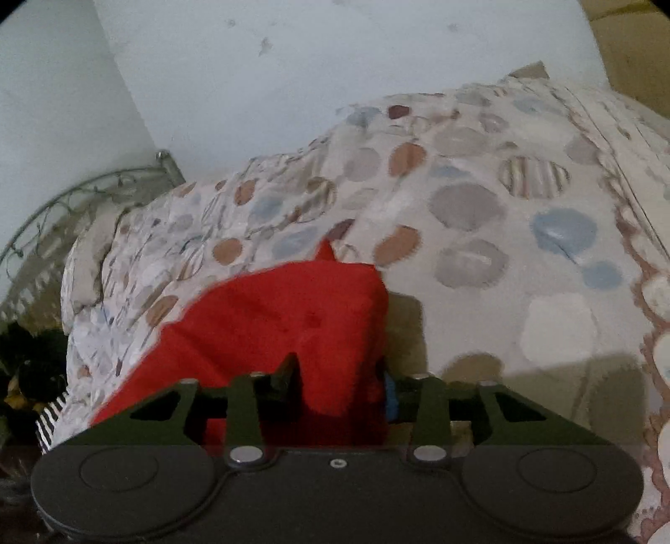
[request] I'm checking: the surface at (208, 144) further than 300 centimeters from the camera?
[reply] no
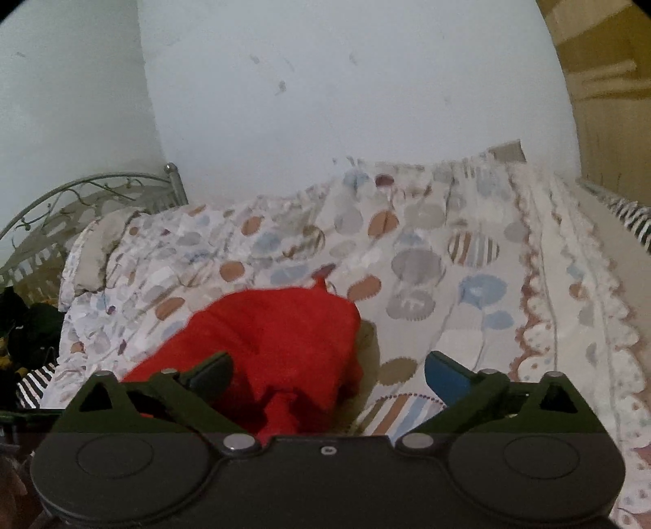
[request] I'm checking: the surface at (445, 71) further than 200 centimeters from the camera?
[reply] no
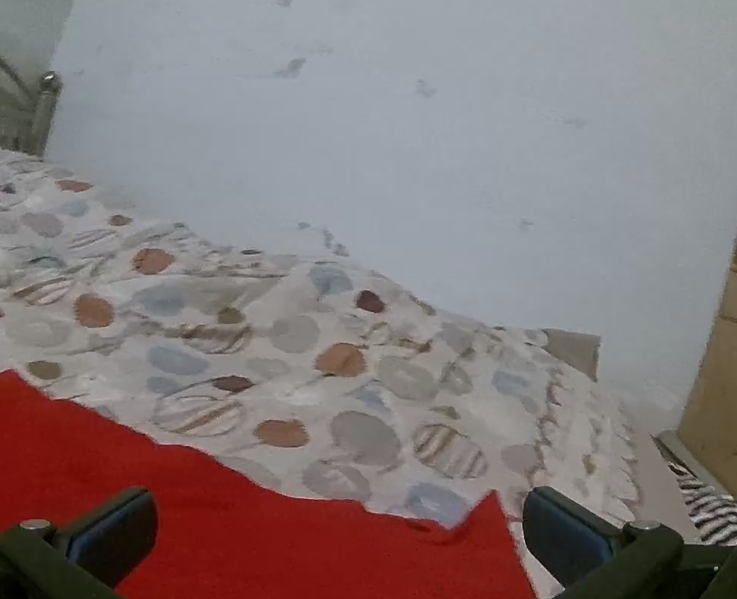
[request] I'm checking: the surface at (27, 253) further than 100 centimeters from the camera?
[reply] no
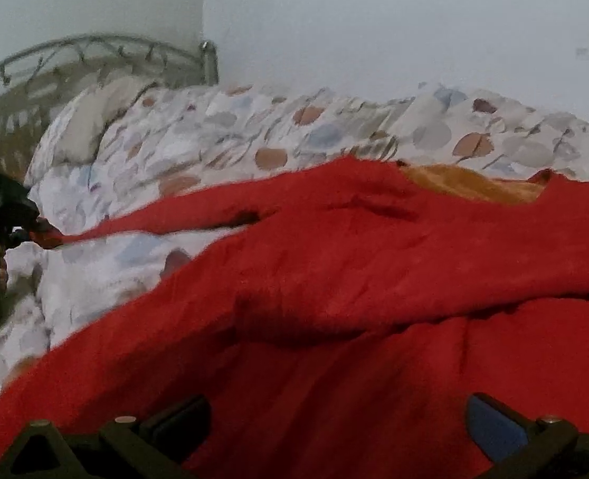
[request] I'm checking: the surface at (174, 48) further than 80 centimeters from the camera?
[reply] yes
